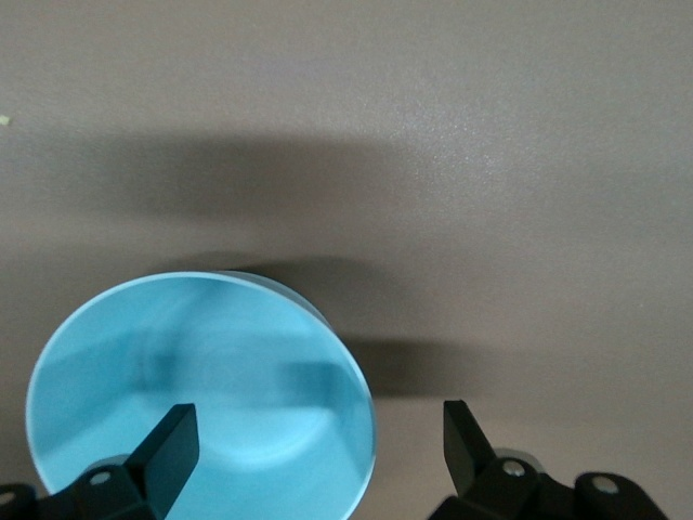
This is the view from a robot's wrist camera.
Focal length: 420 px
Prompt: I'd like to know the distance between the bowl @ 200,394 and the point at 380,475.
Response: 0.093 meters.

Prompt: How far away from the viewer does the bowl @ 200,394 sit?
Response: 0.189 meters.

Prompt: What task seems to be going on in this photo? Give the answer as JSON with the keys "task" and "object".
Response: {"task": "possibly reaching to grasp by the rim", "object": "light blue round container"}

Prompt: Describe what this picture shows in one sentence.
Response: A light blue round container sits on a plain greyish-brown surface, with two black gripper fingers at the bottom of the view and soft shadows across the scene.

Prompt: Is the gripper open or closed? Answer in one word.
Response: Open

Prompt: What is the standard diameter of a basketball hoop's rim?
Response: A standard basketball rim is 18 inches (about 46 cm) in diameter.

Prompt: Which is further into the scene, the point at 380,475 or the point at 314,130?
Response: The point at 380,475.

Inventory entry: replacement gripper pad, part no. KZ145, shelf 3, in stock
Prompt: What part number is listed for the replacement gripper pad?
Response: Part no. KZ145

